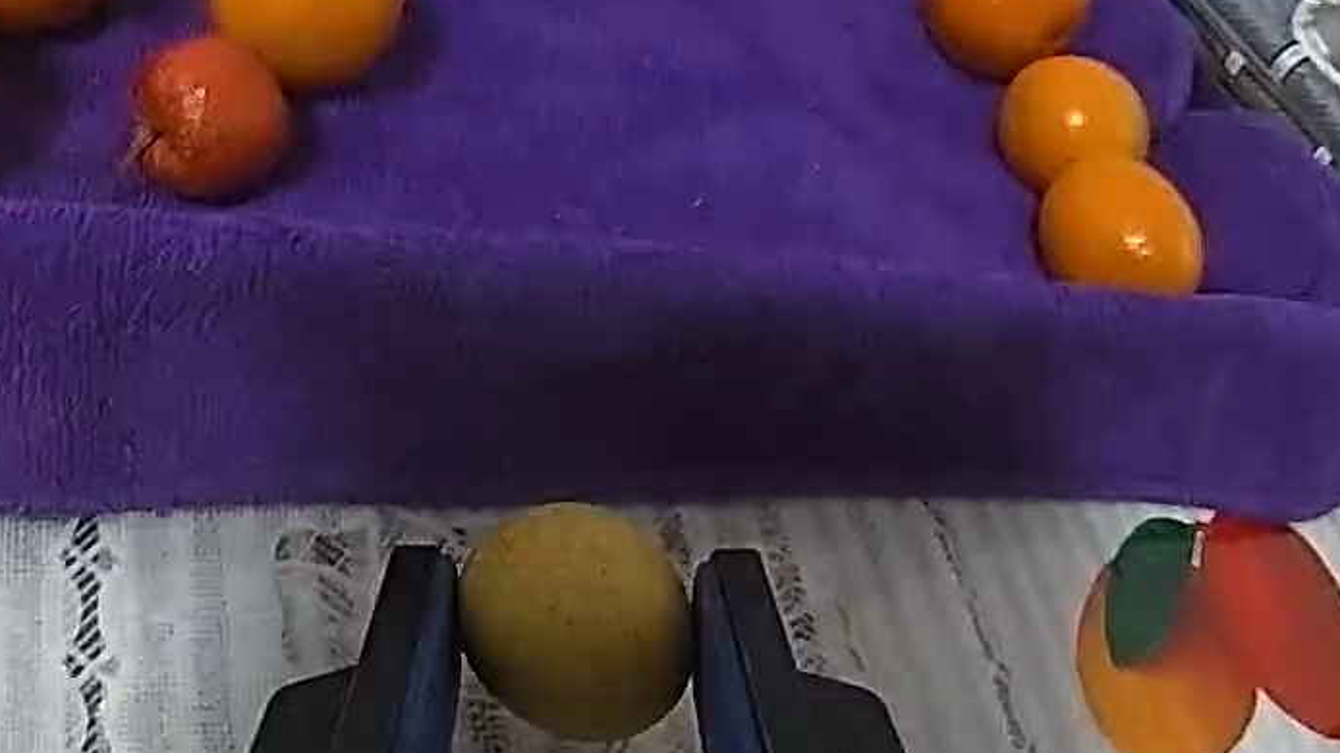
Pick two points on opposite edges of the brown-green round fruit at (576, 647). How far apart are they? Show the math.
Actual size ~ 2.4 cm
Edges: (576, 504), (576, 740)
Apparent size = 740 - 504 = 236 px
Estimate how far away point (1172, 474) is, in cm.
19.7
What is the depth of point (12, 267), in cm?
11.6
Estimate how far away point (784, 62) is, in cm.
24.9
